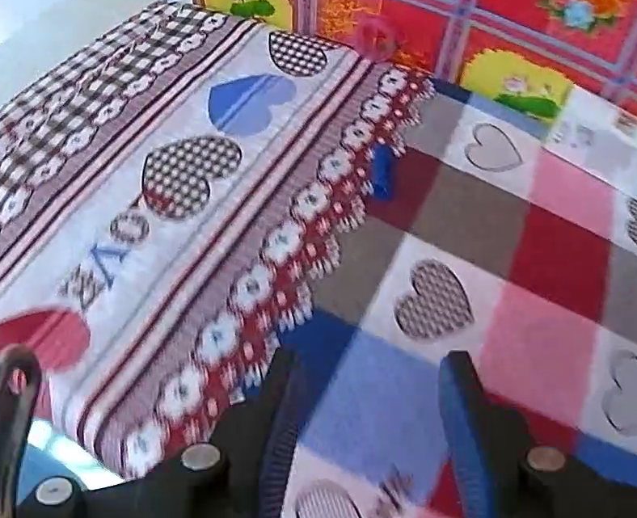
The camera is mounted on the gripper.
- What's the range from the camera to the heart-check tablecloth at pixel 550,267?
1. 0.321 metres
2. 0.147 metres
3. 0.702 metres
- 1
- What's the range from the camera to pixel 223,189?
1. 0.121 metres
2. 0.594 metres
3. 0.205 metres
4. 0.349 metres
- 4
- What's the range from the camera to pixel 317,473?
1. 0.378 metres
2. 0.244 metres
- 2
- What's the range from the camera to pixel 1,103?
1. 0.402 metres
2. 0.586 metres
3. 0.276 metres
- 1
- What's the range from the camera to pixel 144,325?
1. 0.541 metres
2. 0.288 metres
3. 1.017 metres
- 2
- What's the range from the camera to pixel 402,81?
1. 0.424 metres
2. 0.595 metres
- 1
